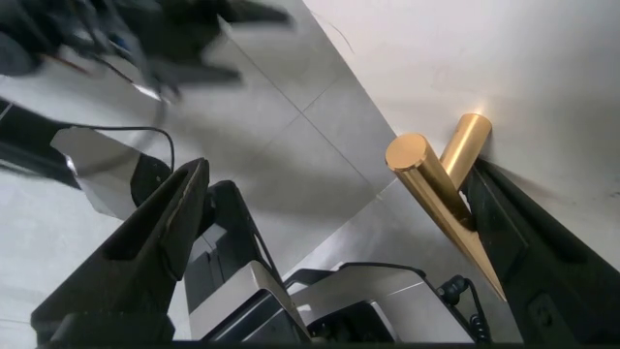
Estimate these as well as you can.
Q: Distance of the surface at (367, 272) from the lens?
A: 0.713m
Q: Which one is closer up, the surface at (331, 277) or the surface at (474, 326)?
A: the surface at (474, 326)
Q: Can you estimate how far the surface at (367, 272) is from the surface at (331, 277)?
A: 0.087m
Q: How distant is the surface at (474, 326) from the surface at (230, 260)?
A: 0.481m
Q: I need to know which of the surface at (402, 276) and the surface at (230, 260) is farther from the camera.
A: the surface at (402, 276)
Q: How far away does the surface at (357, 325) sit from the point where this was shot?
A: 0.662m
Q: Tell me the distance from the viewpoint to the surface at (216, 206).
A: 0.649m
